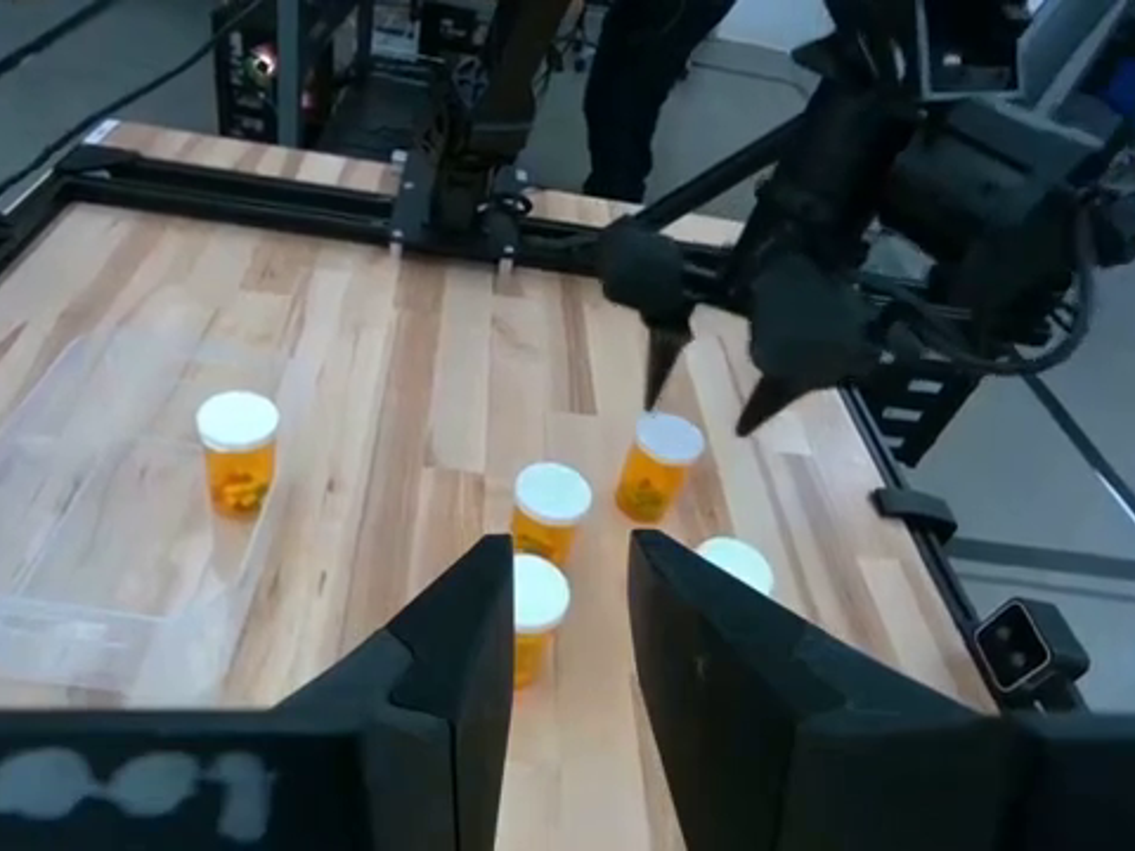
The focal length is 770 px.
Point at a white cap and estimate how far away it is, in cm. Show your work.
Pixel: (237, 414)
Endpoints: (197, 421), (277, 421)
Apparent size = 277 - 197 = 80 px
True size: about 4.4 cm
Distance = focal length * true size / apparent size = 770 * 4.4 / 80 = 42.4 cm
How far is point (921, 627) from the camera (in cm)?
50.2
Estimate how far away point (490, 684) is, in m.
0.08
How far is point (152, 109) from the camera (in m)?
2.88
